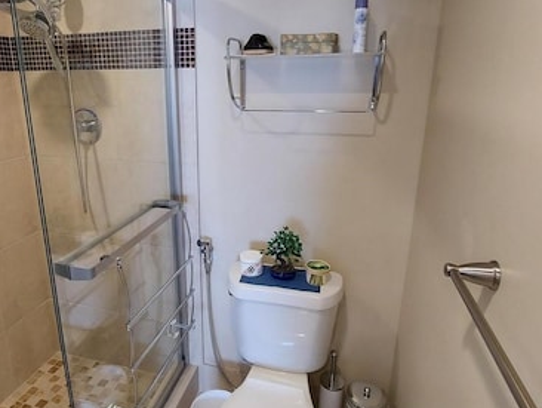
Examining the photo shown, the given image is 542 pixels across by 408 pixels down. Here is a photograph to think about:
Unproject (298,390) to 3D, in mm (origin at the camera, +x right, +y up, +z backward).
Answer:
(93, -713, -1481)

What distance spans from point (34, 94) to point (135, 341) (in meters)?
1.07

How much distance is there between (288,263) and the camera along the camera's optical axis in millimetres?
1549

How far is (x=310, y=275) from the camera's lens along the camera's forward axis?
5.01 feet

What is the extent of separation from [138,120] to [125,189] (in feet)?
0.95

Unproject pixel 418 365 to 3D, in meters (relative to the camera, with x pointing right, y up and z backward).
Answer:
(0.48, -0.54, -1.33)

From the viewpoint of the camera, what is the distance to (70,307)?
1142mm

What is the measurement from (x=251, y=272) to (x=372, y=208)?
562mm

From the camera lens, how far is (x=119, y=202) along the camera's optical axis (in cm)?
145

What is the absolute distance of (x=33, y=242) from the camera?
1878 millimetres

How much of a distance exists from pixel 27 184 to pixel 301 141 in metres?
1.42

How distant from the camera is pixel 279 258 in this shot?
60.8 inches

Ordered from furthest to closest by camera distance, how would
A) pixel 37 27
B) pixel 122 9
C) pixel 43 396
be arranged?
pixel 43 396
pixel 122 9
pixel 37 27

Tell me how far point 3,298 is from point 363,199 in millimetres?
1772

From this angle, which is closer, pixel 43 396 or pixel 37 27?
pixel 37 27

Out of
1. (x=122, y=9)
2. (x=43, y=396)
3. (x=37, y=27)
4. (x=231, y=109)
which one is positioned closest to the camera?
(x=37, y=27)

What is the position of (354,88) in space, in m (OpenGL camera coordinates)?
(0.31, 0.45, -1.45)

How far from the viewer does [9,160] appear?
1.70m

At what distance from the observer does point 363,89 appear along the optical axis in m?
1.45

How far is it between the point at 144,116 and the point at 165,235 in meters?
0.54

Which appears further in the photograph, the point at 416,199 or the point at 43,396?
the point at 43,396

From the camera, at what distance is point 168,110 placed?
1619 mm

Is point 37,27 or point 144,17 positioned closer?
point 37,27
